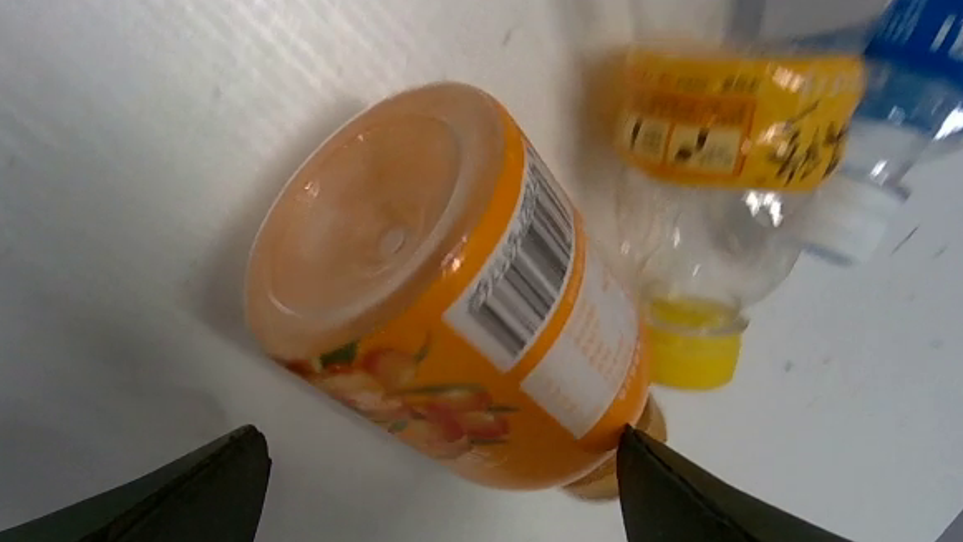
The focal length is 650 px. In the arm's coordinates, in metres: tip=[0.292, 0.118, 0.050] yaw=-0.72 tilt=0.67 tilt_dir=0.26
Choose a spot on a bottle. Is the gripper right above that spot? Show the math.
Bottle: at (428, 284)
Where the gripper would land: (440, 441)
Error right in the image: about -0.013 m
Error up in the image: about 0.044 m
Image right, in the arm's axes = (cos(yaw), sin(yaw)) = (cos(-0.72), sin(-0.72)) = (0.752, -0.659)
Image up, in the arm's axes = (-sin(yaw), cos(yaw)) = (0.659, 0.752)
Move = error right * image right + error up * image up = -0.013 * (0.752, -0.659) + 0.044 * (0.659, 0.752) = (0.019, 0.042) m
Target = tip + move = (0.292, 0.118) + (0.019, 0.042) = (0.311, 0.160) m
Length of the move = sqrt(0.019^2 + 0.042^2) = 0.046 m
Lined up (within 0.02 m)? 0.046 >= 0.02, so no
